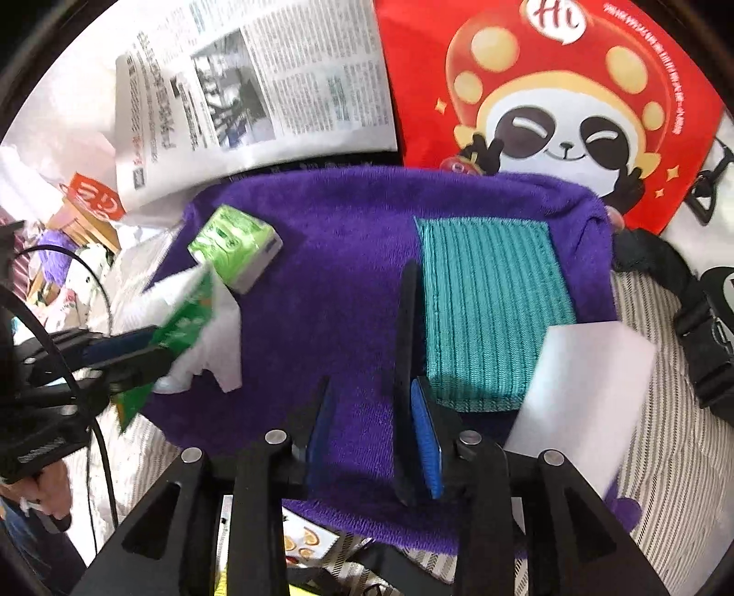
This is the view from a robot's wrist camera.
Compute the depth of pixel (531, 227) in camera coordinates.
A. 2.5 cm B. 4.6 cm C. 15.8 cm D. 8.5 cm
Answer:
C.
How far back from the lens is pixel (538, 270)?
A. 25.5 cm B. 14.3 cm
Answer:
B.
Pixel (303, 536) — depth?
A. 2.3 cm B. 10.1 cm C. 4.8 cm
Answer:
B.
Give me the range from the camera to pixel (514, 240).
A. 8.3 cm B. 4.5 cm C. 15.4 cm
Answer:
C.
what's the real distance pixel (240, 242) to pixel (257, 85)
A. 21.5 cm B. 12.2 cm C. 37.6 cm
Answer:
B.
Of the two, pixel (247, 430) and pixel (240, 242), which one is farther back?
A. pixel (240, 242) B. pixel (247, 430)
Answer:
A.
